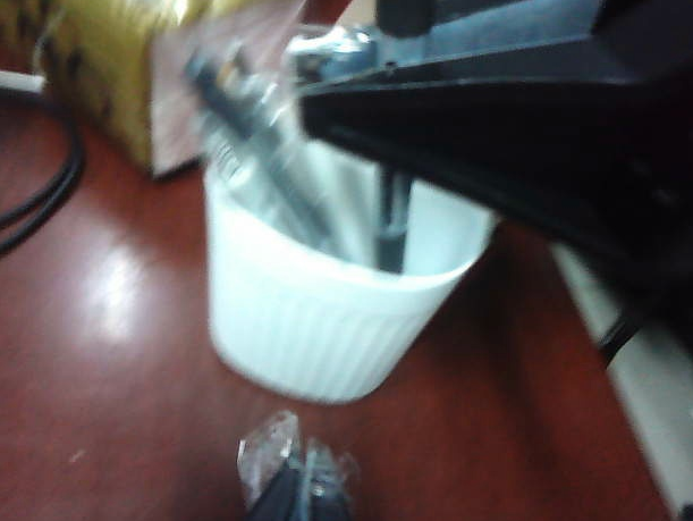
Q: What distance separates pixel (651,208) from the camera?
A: 10 cm
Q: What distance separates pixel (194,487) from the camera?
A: 19 cm
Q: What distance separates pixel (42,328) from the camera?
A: 21 cm
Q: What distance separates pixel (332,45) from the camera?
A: 9 cm
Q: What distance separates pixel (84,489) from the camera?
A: 18 cm
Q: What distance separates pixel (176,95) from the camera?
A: 24 cm
